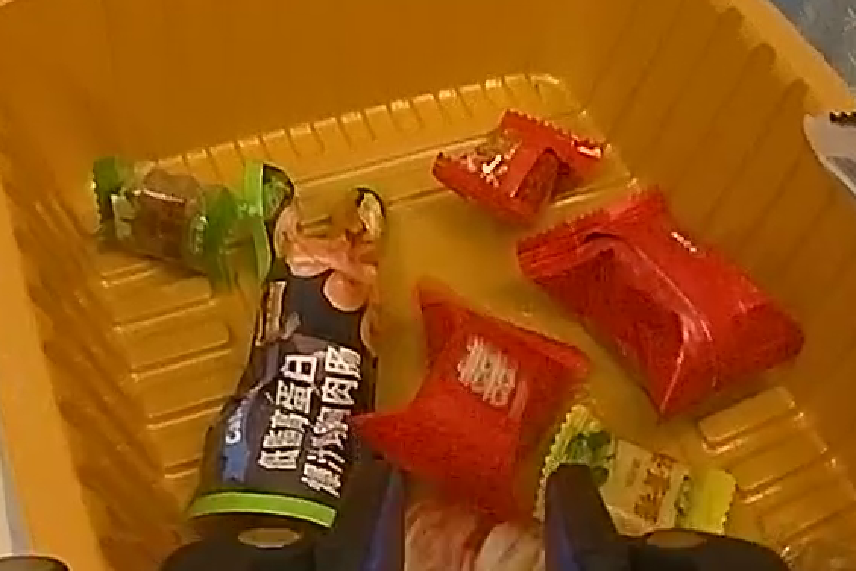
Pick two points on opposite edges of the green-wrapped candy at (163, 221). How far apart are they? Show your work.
Actual size ≈ 4.5 cm
Endpoints: (98, 218), (263, 227)
Size in the image = sqrt((263 - 98)^2 + (227 - 218)^2) = 165 px
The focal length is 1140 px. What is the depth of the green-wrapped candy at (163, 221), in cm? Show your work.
Distance from the camera = focal length * actual size / size in the image = 1140 * 4.5 / 165 = 31.1 cm
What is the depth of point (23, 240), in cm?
23.0
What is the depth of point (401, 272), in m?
0.311
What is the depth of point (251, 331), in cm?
29.1
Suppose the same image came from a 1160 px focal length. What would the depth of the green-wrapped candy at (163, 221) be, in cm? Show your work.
Distance from the camera = focal length * actual size / size in the image = 1160 * 4.5 / 165 = 31.6 cm
